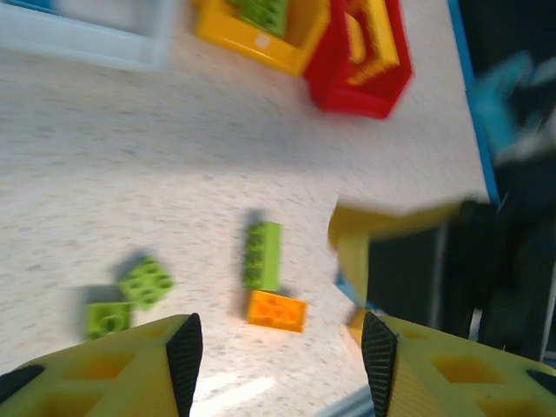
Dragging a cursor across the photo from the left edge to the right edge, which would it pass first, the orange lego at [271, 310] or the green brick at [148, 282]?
The green brick

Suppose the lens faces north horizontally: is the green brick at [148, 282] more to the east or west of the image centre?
West

